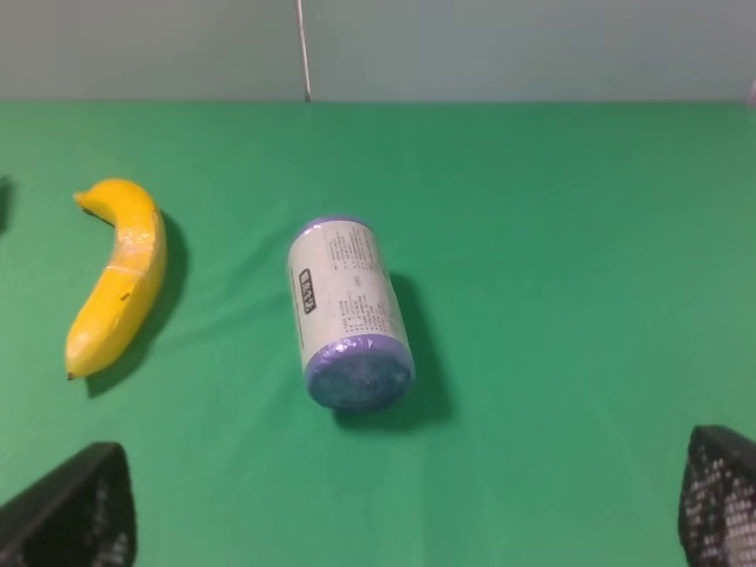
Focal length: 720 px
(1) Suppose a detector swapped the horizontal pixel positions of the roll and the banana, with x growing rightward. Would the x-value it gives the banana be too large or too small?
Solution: too large
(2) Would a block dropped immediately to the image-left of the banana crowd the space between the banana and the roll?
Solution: no
